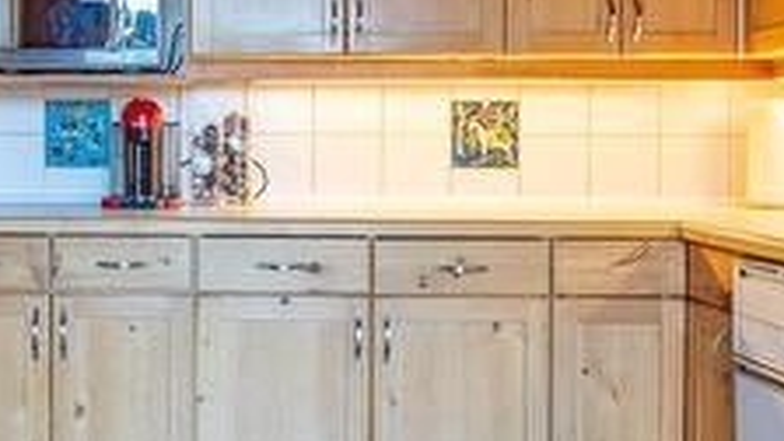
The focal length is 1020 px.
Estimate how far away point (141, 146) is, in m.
2.811
